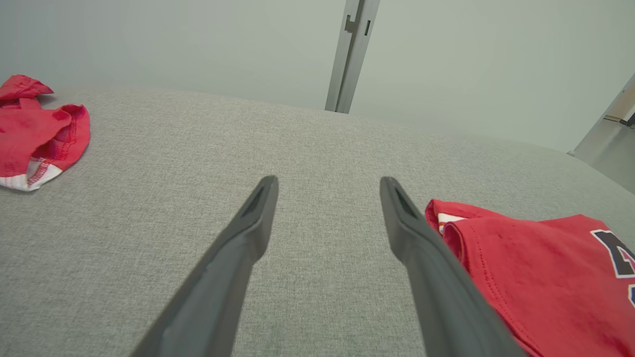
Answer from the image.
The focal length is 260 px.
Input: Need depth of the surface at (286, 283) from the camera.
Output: 18.3 cm.
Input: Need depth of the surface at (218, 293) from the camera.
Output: 6.3 cm.
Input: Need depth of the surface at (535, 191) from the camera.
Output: 34.0 cm.
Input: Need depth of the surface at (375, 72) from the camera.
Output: 69.8 cm.
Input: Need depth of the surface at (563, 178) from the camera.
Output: 40.1 cm.
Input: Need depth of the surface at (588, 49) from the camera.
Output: 70.3 cm.
